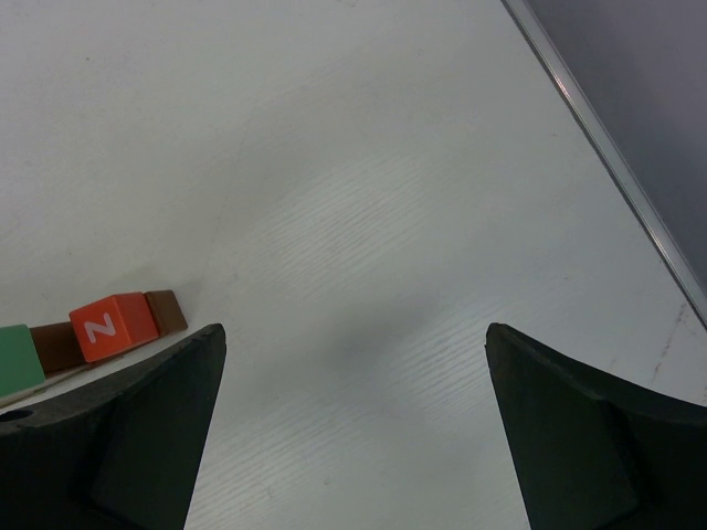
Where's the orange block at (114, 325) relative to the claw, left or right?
left
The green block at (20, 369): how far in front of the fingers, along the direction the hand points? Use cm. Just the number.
1.0
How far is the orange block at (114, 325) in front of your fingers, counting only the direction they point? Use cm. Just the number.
4.5
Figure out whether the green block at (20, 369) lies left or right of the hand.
left
